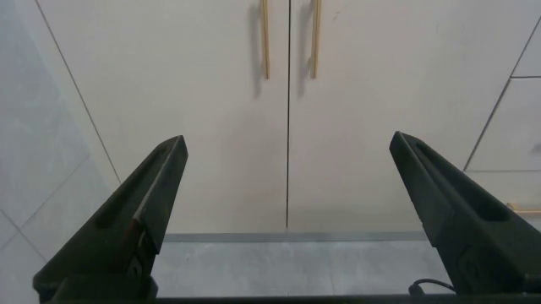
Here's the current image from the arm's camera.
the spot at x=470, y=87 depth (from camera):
0.498 metres.
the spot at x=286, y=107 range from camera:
0.526 metres.
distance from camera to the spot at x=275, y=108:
0.528 metres.
